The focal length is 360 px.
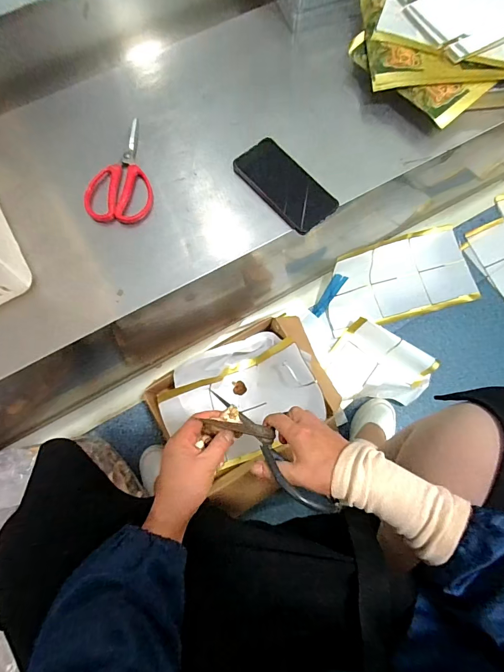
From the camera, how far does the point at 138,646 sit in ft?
0.998

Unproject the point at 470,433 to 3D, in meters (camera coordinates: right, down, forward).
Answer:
(0.242, 0.108, 0.397)

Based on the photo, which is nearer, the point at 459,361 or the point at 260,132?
the point at 260,132

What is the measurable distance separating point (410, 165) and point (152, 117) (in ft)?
1.359

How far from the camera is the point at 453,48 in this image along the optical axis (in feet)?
1.794

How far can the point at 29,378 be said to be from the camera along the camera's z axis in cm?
70.9

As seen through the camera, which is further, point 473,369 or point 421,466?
point 473,369

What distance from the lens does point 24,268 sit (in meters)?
0.476

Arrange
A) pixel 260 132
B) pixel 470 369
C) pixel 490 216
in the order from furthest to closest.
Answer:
pixel 490 216 > pixel 470 369 > pixel 260 132

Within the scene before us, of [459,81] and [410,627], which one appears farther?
[459,81]

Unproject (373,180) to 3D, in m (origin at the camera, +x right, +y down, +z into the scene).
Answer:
(0.187, -0.239, 0.552)

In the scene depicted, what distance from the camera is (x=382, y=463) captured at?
1.211 feet

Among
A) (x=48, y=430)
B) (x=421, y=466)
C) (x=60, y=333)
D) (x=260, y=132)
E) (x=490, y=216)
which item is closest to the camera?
(x=421, y=466)

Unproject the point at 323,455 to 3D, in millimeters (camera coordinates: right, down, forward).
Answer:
(76, 127, 382)

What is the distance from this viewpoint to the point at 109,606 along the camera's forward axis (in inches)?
12.11

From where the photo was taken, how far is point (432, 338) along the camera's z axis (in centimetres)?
86.9

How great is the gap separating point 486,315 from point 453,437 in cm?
61.2

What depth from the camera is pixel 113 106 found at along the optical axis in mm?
578

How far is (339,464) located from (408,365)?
55.2 cm

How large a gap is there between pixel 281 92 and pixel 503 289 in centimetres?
71.6

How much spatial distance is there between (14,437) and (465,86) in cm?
105.9

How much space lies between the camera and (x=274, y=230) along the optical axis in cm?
52.3

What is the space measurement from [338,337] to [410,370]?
0.183 meters
